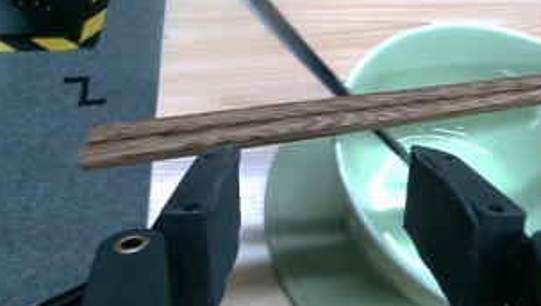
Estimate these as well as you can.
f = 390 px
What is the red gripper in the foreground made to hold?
The gripper is black, not red.
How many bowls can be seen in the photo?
There is one bowl.
How much farther than the point at (124,269) is the green saucer at (309,289) from the camera?
15.4 centimetres
Guess how far the point at (288,163) is from the lens.
27.0 centimetres
Which is the more distant of the point at (190,281) and the point at (490,161)?
the point at (490,161)
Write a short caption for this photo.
Wooden chopsticks across a bowl
How far does the point at (286,285) lie from the point of view of this shot?
21.6 centimetres
